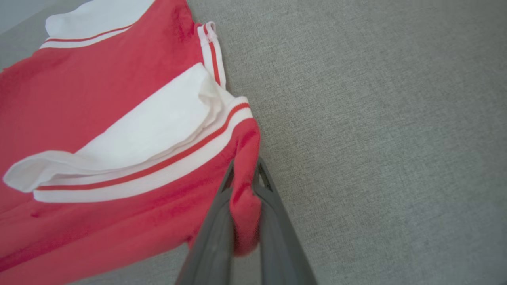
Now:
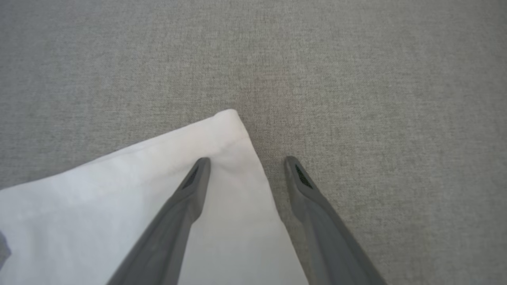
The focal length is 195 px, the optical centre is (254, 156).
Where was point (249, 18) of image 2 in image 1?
out of view
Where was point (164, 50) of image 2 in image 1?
out of view
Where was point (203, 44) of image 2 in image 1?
out of view
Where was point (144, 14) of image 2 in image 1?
out of view
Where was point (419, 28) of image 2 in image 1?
out of view
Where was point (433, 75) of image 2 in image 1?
out of view
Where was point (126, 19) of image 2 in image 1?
out of view
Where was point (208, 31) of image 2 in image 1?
out of view
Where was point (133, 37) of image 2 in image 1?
out of view
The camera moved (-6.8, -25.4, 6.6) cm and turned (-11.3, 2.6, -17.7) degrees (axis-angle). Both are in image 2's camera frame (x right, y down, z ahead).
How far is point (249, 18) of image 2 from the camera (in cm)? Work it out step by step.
In image 1: out of view, so can't triangulate
Depth ≈ 11.0 cm
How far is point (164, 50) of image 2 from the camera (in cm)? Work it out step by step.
In image 1: out of view, so can't triangulate
Depth ≈ 10.6 cm
